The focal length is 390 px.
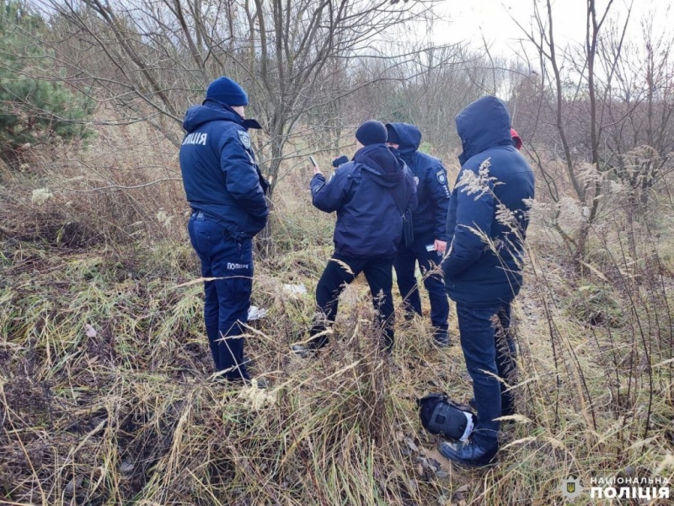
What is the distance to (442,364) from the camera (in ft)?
10.7

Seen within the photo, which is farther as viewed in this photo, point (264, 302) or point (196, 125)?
point (264, 302)

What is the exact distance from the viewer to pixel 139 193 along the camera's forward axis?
4863 millimetres

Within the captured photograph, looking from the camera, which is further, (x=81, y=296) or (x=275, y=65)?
(x=275, y=65)

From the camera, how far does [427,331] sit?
356 centimetres

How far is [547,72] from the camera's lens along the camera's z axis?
4.32 metres

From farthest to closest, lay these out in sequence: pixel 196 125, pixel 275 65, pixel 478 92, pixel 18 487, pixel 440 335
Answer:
pixel 478 92
pixel 275 65
pixel 440 335
pixel 196 125
pixel 18 487

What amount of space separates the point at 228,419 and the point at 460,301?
158cm

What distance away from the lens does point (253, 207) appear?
2.69 m

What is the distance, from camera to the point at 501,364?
7.83 feet

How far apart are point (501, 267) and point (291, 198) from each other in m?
4.40

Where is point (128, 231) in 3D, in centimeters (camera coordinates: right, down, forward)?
(-250, -26, 469)

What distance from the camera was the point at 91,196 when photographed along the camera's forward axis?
4.74 meters

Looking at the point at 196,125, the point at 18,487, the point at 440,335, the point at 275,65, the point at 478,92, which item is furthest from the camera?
the point at 478,92

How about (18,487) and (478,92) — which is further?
(478,92)

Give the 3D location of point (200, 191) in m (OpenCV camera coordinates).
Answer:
(-0.93, -0.42, 2.66)

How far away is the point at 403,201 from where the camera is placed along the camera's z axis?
3.10 meters

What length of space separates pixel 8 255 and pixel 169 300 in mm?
1931

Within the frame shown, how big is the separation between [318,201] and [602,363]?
81.7 inches

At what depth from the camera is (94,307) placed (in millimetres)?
3561

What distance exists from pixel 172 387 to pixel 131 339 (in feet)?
2.74

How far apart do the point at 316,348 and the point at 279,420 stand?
65cm

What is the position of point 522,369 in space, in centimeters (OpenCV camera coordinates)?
(117, 73, 246)
